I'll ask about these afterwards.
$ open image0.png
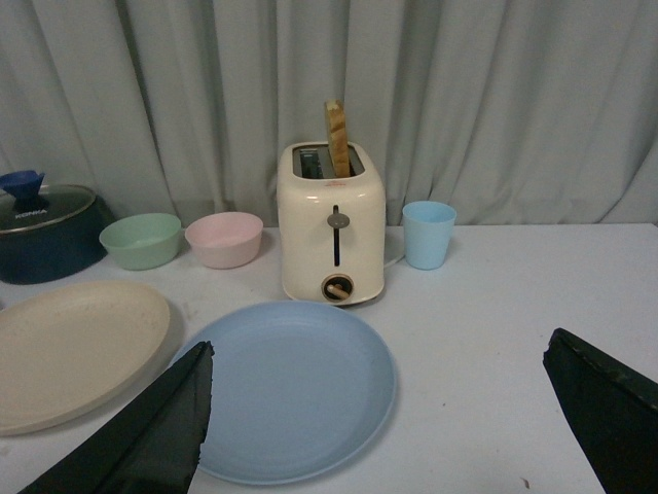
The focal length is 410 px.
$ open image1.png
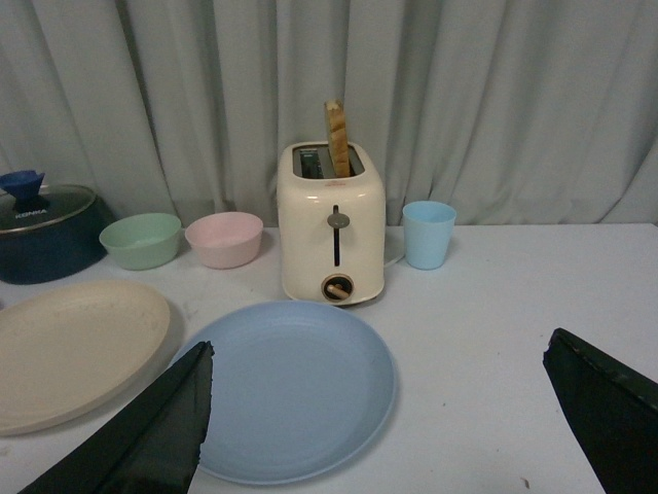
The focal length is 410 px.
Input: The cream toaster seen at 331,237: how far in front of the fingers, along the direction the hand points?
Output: 34.2cm
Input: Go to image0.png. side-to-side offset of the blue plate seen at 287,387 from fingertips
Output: 5.2cm to the left
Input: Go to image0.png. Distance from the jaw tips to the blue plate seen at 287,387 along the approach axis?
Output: 21.7cm
